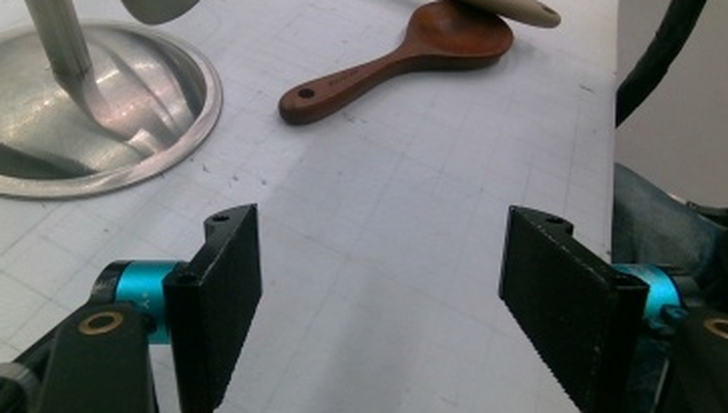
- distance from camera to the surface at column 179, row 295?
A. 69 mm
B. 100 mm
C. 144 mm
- A. 69 mm
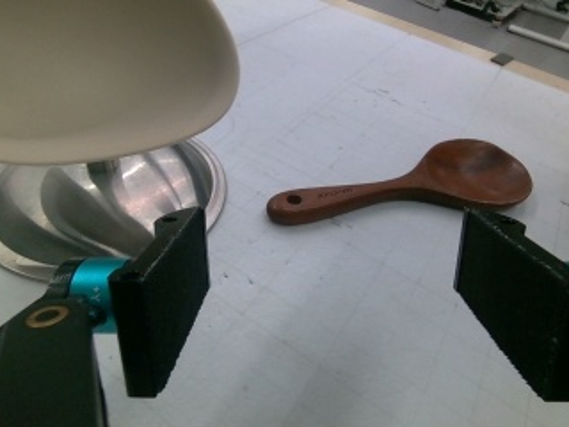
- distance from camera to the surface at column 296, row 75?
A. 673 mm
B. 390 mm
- B. 390 mm
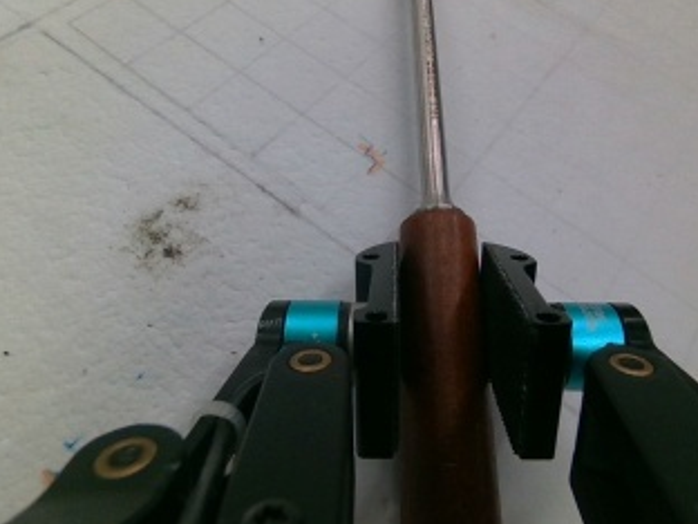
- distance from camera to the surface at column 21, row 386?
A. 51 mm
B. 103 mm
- B. 103 mm
